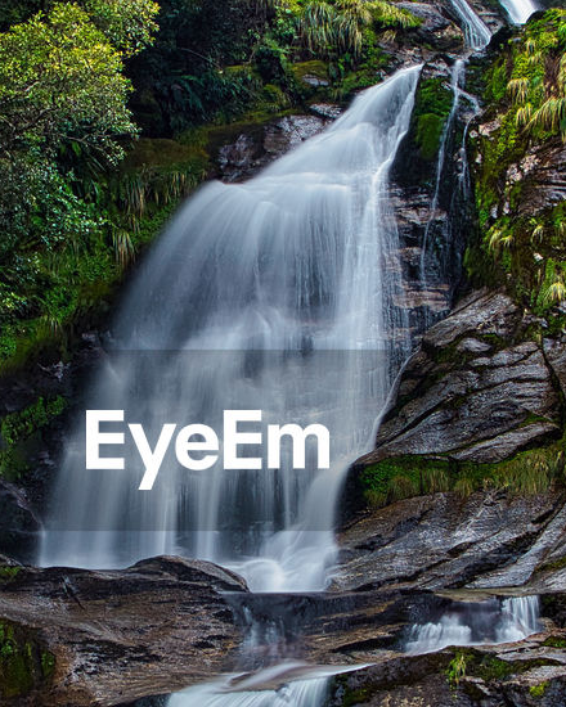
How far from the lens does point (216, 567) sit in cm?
1415

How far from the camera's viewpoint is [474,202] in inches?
736

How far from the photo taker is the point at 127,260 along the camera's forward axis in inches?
767

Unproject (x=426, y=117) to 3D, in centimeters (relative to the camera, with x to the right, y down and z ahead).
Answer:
(242, -398, 2065)

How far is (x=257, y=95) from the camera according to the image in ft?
74.6

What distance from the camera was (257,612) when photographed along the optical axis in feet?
42.5

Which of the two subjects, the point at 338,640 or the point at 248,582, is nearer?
the point at 338,640

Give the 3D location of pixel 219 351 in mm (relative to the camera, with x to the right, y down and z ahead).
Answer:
(-1011, -17, 18696)

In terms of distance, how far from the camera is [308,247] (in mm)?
19283

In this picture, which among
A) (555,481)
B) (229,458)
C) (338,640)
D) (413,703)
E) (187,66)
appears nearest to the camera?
(413,703)

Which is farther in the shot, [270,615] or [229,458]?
[229,458]

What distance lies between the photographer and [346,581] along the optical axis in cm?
1405

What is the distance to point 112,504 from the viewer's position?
1697cm

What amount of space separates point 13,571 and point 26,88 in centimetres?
544

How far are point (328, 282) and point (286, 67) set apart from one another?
630 centimetres

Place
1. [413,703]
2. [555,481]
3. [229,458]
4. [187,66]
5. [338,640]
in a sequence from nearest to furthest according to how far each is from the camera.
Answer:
[413,703] → [338,640] → [555,481] → [229,458] → [187,66]

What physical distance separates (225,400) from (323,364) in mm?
1591

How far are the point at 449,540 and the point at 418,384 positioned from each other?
9.35 ft

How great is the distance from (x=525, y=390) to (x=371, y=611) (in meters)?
4.37

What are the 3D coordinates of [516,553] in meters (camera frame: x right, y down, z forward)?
(2.65, 2.29, 13.51)

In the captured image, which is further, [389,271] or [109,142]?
[389,271]

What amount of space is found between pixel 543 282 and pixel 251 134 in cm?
763

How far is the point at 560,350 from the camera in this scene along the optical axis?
15.5m
